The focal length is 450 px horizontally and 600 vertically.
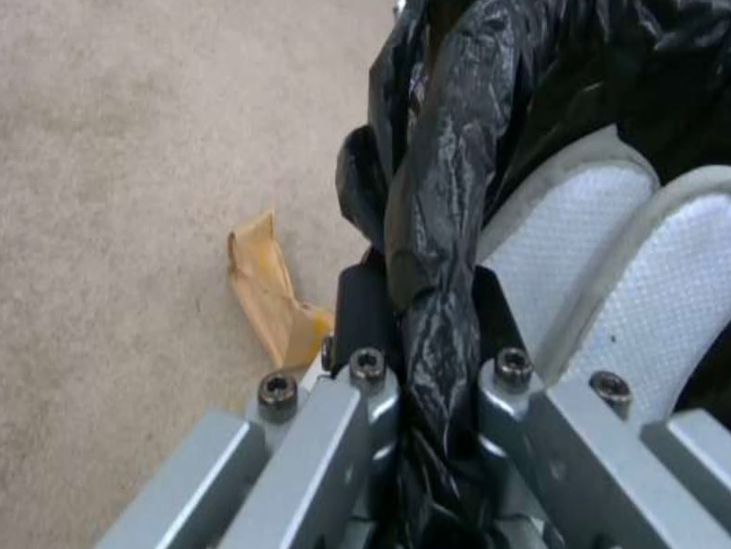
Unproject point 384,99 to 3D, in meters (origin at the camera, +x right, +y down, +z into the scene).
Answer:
(0.006, -0.038, 0.130)

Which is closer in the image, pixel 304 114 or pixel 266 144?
pixel 266 144

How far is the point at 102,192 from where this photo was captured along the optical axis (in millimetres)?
640

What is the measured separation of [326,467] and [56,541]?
456 millimetres

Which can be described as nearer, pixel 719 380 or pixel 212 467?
pixel 212 467

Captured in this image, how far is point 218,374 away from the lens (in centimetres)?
55.4

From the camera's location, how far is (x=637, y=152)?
184 mm

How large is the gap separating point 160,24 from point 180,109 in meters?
0.246

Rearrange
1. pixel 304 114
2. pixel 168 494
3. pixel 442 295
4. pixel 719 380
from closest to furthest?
pixel 168 494 < pixel 442 295 < pixel 719 380 < pixel 304 114

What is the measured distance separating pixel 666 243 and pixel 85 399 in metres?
0.529

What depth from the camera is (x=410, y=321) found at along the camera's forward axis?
0.318 feet

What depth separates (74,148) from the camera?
66.5 centimetres

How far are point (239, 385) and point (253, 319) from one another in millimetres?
73

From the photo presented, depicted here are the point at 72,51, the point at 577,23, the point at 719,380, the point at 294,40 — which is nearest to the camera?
the point at 577,23

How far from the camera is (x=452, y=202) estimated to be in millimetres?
102

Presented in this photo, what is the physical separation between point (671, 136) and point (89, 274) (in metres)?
0.606

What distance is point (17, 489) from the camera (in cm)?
41.5

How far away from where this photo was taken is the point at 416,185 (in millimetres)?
104

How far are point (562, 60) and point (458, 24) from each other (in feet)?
0.197

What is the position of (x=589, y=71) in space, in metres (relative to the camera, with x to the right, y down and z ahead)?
(0.085, -0.058, 0.167)

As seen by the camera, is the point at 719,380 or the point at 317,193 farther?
the point at 317,193

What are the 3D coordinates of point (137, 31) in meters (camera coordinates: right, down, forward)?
(-0.462, -0.369, 0.899)

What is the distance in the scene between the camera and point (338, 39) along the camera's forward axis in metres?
1.257
